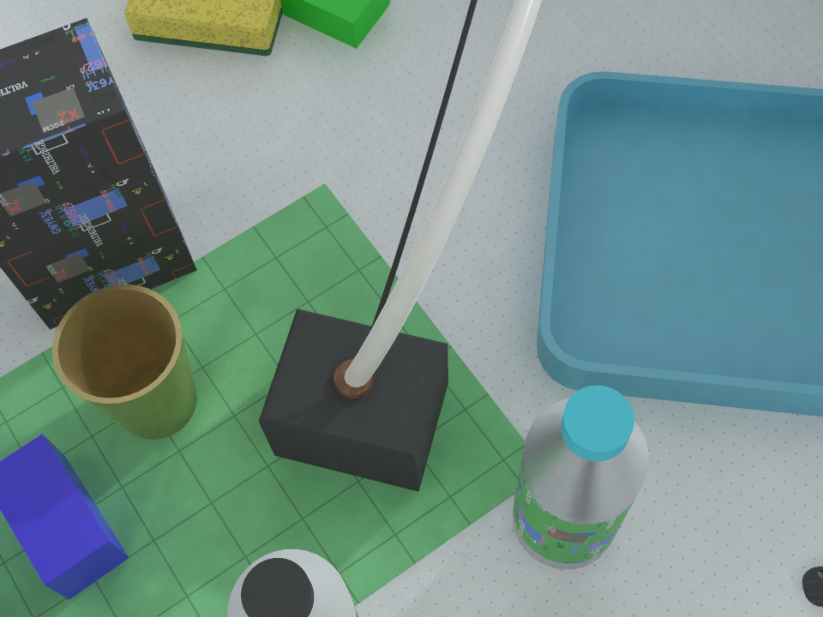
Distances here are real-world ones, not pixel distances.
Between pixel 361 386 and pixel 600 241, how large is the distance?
19.7cm

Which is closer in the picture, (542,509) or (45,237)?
(542,509)

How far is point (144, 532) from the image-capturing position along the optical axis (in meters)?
0.63

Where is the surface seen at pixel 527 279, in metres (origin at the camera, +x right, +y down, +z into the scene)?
(0.072, -0.018, 0.691)

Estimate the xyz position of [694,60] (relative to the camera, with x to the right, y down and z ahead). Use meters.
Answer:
(0.191, -0.167, 0.757)

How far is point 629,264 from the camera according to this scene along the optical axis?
689mm

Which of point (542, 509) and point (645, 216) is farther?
point (645, 216)

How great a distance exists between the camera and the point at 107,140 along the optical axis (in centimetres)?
55.8

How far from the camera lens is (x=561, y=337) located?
67.0cm

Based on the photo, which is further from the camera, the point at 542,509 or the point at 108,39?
the point at 108,39

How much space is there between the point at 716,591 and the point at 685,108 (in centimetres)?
31.0

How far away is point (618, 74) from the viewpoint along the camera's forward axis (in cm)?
71.4

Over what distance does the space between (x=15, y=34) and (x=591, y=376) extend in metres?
0.47

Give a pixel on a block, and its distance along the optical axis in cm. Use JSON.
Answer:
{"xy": [56, 518], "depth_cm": 59.3}

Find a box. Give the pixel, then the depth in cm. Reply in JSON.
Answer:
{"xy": [76, 179], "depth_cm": 57.4}

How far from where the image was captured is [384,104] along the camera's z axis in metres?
0.75

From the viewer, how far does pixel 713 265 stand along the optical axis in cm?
68.7

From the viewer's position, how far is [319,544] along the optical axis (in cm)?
62.4

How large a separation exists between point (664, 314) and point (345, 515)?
0.23 meters
